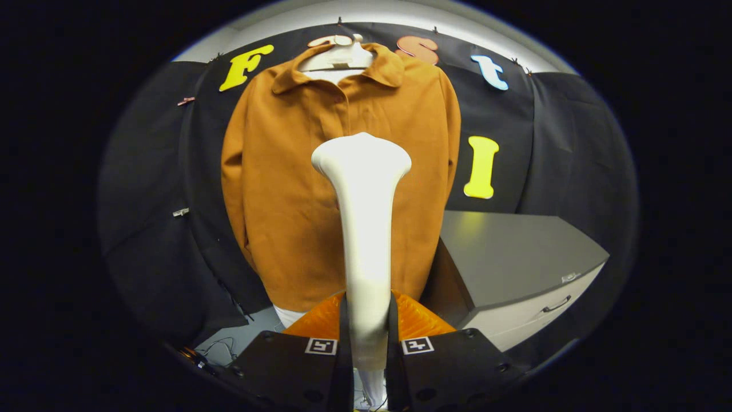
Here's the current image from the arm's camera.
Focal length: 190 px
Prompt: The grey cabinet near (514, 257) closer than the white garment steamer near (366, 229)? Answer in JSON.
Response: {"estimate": false}

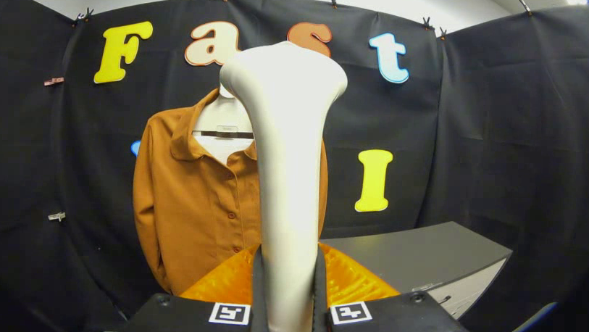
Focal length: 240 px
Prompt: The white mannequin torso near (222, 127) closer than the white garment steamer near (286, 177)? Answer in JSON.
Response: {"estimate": false}

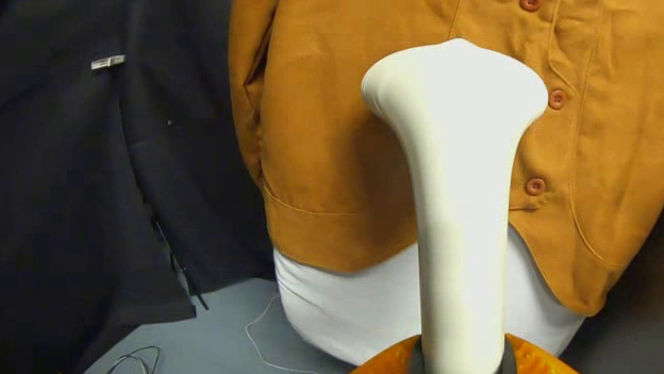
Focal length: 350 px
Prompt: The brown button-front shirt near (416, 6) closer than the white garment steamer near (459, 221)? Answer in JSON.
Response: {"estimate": false}

